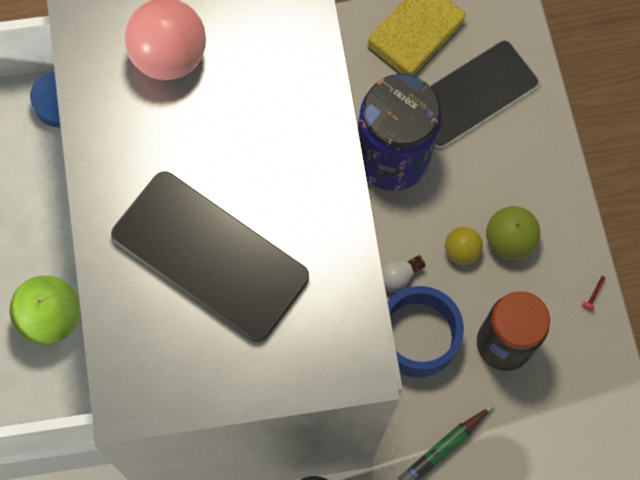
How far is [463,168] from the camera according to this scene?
1.568 m

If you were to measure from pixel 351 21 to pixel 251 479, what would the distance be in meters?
0.565

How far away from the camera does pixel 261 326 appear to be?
3.499 ft

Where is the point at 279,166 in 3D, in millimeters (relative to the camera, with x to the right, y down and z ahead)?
(-33, -61, 1114)

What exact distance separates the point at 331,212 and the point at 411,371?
1.345 ft

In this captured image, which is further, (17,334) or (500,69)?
(500,69)

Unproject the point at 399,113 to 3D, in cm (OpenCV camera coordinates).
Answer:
(8.4, -13.4, 142.8)

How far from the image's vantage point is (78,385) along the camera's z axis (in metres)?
1.192

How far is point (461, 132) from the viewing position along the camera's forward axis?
5.157 ft

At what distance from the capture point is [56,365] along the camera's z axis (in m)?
1.197

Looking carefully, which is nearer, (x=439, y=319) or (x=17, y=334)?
(x=17, y=334)

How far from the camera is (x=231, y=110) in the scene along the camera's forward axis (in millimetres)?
1128

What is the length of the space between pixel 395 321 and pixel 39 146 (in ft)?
1.529

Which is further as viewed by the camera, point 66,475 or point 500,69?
point 500,69

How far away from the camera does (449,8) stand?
1594mm

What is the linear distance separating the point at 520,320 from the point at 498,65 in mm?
353

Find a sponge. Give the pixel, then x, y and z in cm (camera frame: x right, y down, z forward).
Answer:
(415,34), at (11.2, -24.1, 158.3)

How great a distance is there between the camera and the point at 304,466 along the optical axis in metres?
1.366
